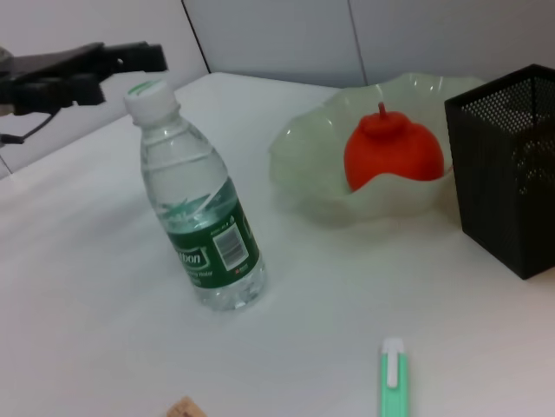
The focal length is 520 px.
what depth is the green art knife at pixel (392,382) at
300 millimetres
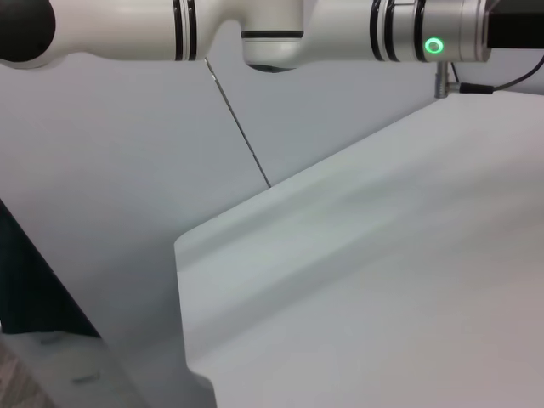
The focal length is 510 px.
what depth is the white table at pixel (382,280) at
513 millimetres
